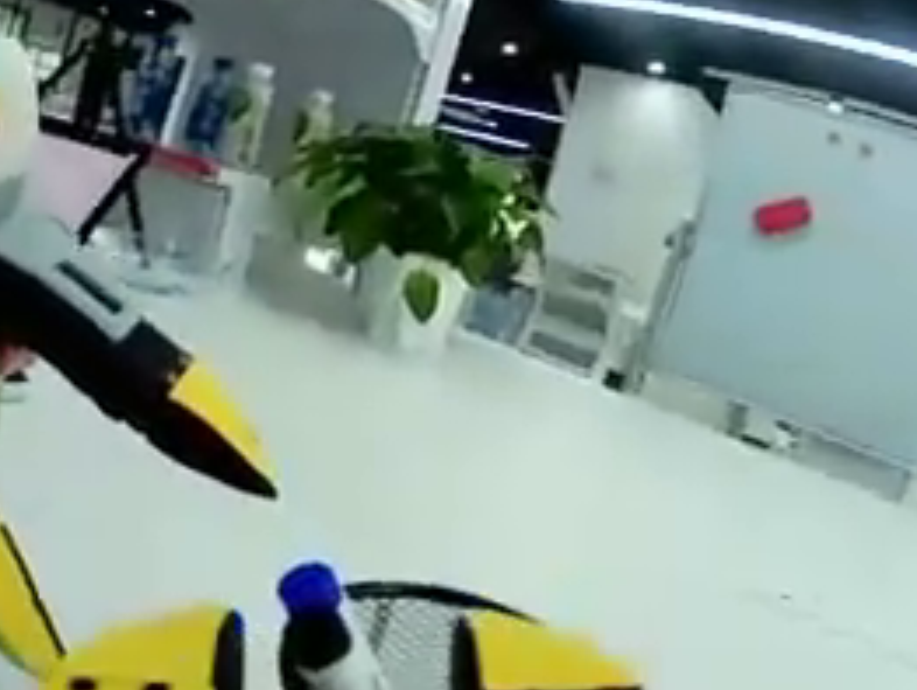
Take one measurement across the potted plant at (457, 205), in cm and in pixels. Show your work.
Real size ≈ 27.1 cm
Edge pixels: (343, 258), (525, 175)
Size in the image = √((525 − 343)² + (258 − 175)²) = 200 px
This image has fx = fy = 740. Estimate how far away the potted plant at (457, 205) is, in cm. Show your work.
Distance from the camera = focal length × real size ÷ size in the image = 740 × 27.1 ÷ 200 = 100.3 cm
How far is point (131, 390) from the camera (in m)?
0.22
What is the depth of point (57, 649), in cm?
15.4
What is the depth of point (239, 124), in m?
1.21
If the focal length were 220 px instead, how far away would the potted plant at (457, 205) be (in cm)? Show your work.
Distance from the camera = focal length × real size ÷ size in the image = 220 × 27.1 ÷ 200 = 29.8 cm
